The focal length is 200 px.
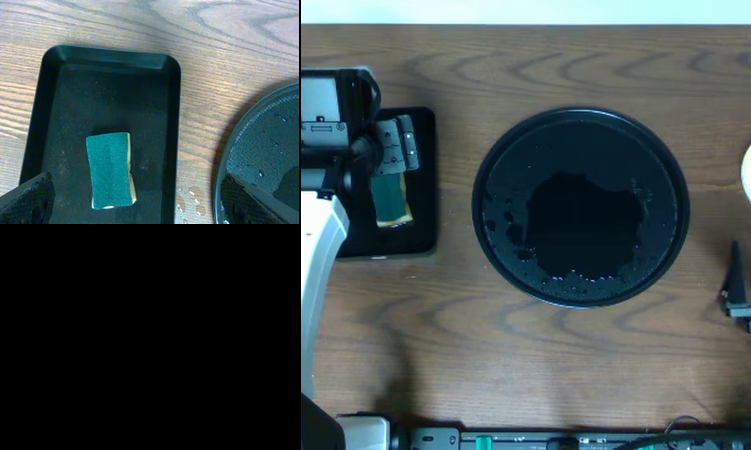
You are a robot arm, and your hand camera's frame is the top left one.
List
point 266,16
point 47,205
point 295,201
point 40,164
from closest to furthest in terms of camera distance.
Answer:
point 47,205
point 40,164
point 295,201
point 266,16

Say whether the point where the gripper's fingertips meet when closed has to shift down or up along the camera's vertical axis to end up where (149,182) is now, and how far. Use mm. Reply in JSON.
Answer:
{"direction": "down", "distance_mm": 64}

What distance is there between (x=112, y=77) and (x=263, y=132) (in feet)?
0.79

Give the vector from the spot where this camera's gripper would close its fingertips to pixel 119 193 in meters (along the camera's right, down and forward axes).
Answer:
(-0.029, 0.064, 0.145)

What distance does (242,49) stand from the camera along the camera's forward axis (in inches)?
13.48

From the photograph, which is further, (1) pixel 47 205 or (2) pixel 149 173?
(2) pixel 149 173

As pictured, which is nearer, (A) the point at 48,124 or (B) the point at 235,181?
(B) the point at 235,181

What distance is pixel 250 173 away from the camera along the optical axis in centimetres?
29.6

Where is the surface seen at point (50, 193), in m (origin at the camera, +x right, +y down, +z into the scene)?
(-0.045, 0.037, 0.089)

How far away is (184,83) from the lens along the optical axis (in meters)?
0.32

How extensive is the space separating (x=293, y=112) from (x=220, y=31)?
6.79 inches

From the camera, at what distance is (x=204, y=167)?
0.30 m

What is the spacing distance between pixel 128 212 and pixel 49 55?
9.49 inches

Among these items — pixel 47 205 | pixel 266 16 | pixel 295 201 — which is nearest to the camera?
pixel 47 205

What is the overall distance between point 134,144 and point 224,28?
0.25 metres

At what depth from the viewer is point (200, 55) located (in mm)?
332

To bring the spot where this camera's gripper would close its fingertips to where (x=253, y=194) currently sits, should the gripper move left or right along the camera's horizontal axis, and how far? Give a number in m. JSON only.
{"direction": "right", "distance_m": 0.045}

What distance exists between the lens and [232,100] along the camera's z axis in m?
0.32

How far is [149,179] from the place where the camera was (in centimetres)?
28.2

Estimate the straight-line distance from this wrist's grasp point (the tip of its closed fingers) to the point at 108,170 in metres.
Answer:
0.16

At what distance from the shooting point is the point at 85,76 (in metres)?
0.30

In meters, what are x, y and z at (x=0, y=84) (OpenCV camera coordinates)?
(-0.225, -0.042, 0.290)

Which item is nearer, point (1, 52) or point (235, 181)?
point (235, 181)

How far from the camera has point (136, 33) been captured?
0.33 metres

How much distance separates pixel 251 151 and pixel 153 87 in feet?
0.56

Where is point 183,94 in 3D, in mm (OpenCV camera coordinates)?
(53, -26, 316)

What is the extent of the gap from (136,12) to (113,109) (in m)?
0.17
